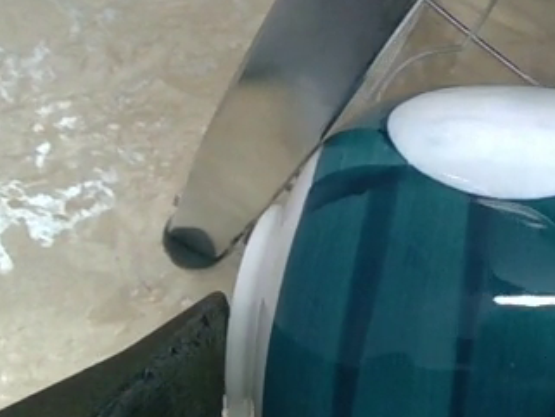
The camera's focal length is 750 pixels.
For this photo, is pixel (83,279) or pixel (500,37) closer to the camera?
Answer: pixel (83,279)
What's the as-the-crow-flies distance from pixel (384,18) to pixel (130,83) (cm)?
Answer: about 18.9 centimeters
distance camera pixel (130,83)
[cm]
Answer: about 29.2 centimeters
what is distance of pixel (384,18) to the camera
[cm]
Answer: about 11.7 centimeters
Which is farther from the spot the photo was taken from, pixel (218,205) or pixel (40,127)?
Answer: pixel (40,127)
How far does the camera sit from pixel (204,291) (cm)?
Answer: about 28.4 centimeters
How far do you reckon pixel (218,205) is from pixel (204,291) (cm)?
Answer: about 9.9 centimeters
